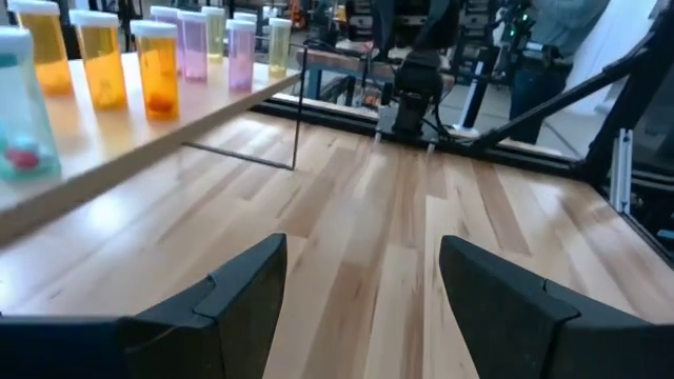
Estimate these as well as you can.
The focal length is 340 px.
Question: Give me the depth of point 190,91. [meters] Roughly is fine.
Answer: 0.31 m

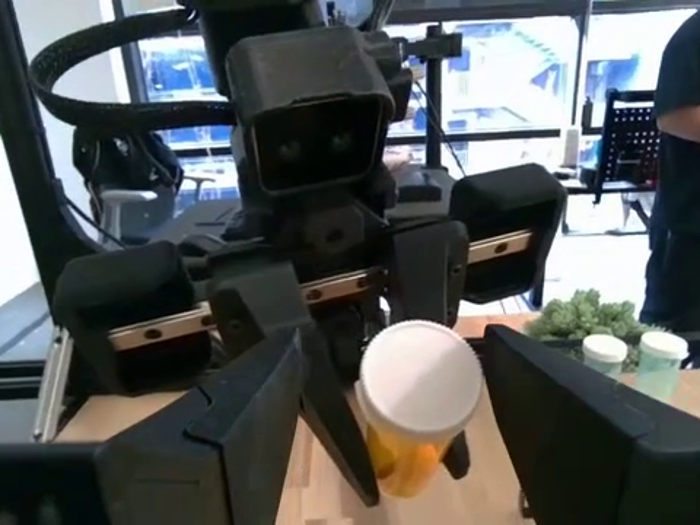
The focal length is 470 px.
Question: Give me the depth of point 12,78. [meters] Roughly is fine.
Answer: 0.52 m

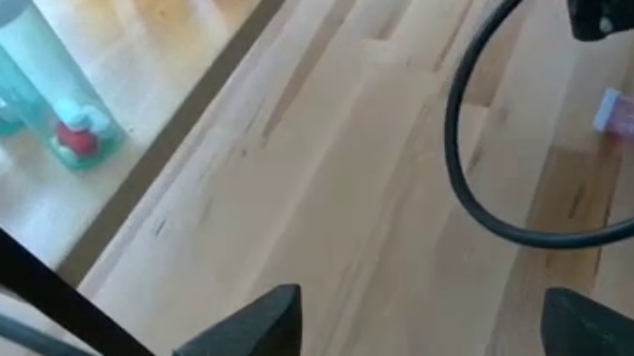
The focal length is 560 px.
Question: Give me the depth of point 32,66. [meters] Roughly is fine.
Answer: 0.17 m

